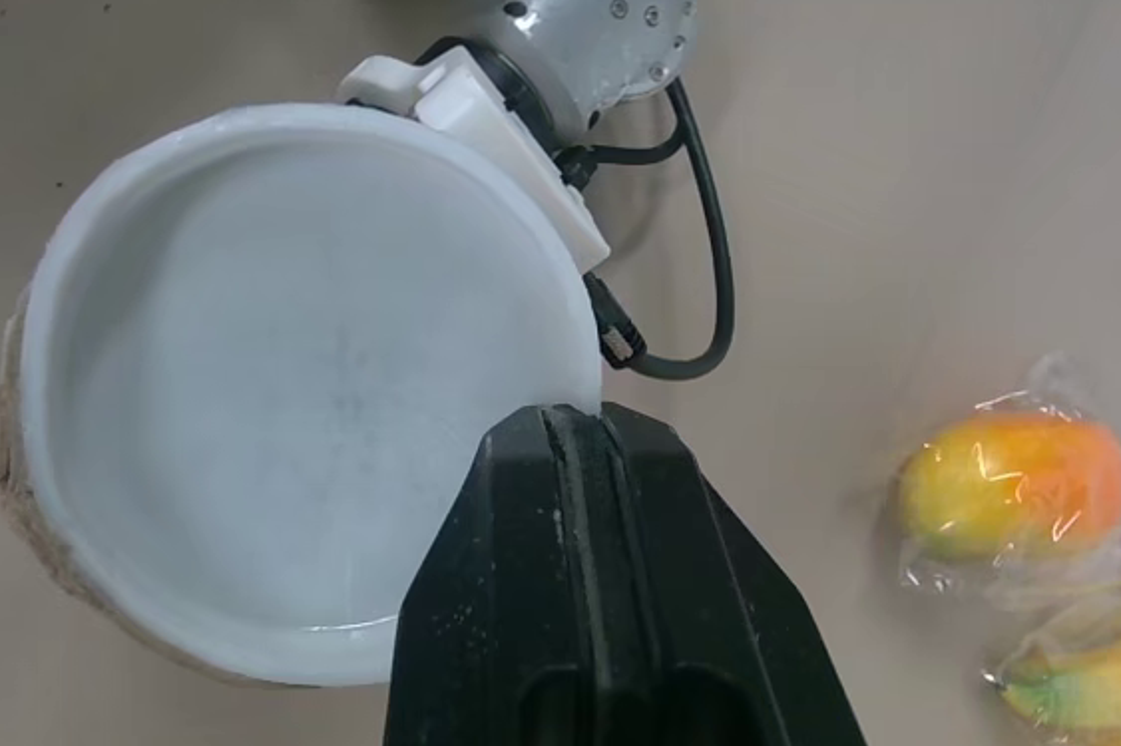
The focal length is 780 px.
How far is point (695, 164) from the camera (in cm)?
28.0
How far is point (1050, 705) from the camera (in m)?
0.345
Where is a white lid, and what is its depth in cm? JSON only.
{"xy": [291, 309], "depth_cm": 10.2}
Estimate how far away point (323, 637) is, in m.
0.103
